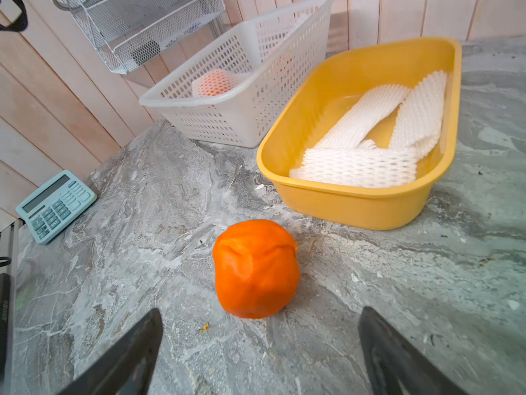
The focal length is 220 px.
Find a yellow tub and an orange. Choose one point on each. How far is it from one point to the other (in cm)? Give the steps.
Yellow tub: at (379, 209), depth ≈ 17.1 cm
Orange: at (254, 251), depth ≈ 15.6 cm
Gap across the image ≈ 10.0 cm
Depth gap = 17.1 − 15.6 = 1.5 cm
Total distance = √(gap across the image² + depth gap²) = √(10.0² + 1.5²) = 10.1 cm
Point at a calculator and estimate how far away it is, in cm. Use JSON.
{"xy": [63, 196], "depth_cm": 46.4}
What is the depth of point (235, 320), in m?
0.199
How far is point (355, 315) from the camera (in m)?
0.168
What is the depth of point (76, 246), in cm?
37.2
